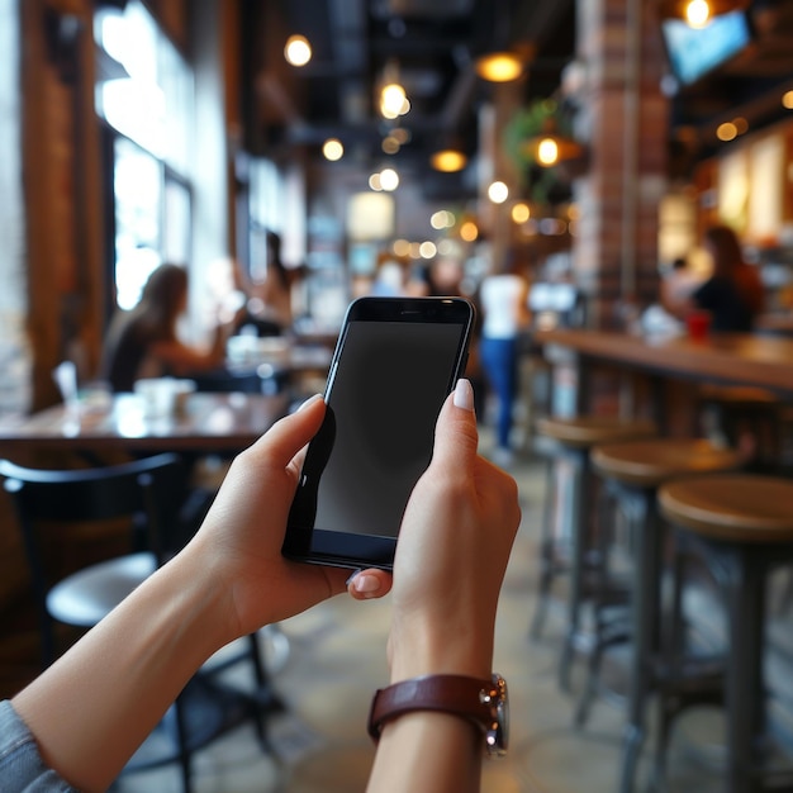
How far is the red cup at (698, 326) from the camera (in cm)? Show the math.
Edge pixels: (698, 309), (698, 339)
Physical size ≈ 11.1 cm
Size in the image = 339 - 309 = 30 px
Focal length ≈ 850 px
Depth = focal length * physical size / size in the image = 850 * 11.1 / 30 = 314.5 cm
